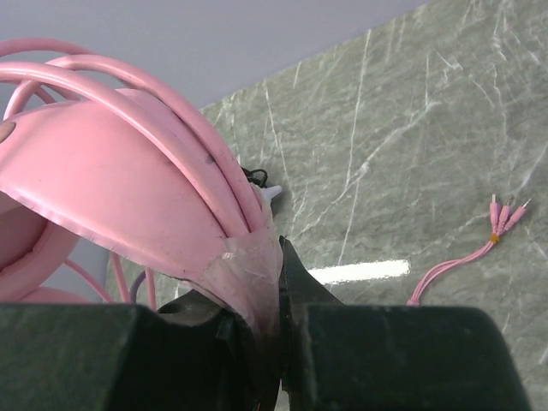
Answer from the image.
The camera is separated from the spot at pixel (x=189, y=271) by 79 millimeters.
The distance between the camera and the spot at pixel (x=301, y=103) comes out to 674 millimeters.
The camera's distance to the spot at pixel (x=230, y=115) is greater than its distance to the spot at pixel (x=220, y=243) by 698 millimeters.
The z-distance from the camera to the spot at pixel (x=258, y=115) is 734 millimeters.
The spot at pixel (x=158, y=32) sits 631 millimeters from the camera.
